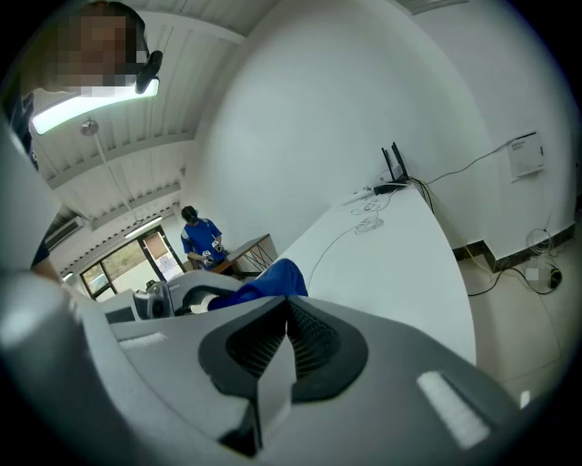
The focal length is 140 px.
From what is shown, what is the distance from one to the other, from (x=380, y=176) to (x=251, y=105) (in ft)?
4.14

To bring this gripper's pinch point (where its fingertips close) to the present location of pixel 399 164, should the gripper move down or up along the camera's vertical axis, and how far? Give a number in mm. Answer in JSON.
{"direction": "up", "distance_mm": 383}

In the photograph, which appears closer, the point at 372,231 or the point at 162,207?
the point at 372,231

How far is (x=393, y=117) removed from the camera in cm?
56.2

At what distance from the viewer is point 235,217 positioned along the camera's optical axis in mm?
1885

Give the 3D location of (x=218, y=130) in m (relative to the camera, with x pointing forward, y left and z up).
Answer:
(1.349, 0.862, 1.171)

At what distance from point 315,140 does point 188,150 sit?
231.6 cm

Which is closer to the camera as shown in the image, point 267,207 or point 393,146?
point 393,146

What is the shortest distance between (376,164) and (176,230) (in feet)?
15.63

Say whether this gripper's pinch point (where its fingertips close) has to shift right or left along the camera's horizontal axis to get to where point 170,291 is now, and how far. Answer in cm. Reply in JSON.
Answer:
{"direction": "left", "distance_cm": 13.0}

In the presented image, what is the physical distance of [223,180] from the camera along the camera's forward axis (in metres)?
1.69

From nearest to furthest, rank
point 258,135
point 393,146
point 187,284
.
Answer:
1. point 187,284
2. point 393,146
3. point 258,135

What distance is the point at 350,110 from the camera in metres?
0.68

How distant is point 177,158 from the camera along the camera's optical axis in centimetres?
200.1

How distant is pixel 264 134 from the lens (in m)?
1.09

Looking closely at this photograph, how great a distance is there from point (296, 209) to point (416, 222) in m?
1.04

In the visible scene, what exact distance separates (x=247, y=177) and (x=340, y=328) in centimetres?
157.2

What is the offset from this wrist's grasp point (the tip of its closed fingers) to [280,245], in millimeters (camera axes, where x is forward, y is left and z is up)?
(1516, 105, -162)

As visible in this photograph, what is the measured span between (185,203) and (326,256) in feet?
12.51

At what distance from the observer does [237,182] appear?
155.3 cm

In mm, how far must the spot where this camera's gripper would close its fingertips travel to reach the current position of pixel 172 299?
131

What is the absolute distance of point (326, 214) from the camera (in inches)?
35.67

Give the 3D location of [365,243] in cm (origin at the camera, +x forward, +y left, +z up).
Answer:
(35.1, -20.9, -4.5)

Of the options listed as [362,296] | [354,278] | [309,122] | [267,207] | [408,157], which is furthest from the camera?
[267,207]

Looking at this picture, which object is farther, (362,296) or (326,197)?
(326,197)

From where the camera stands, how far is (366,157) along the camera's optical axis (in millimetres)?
778

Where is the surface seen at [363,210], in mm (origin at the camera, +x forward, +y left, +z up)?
(581, -336, 76)
